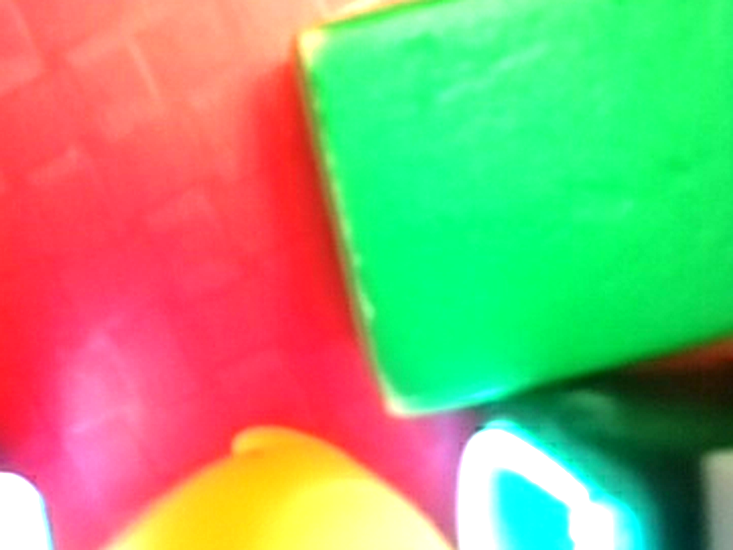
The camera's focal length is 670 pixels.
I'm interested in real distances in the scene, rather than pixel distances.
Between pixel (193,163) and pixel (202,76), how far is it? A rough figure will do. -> 8 millimetres
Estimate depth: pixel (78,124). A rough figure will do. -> 60 millimetres
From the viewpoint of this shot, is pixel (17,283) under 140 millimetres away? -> yep
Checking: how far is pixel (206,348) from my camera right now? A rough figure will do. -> 64 millimetres
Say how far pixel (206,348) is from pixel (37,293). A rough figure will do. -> 18 millimetres
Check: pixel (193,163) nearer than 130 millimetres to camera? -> yep
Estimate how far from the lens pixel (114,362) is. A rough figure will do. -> 63 millimetres
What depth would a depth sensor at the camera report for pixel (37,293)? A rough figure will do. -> 62 millimetres
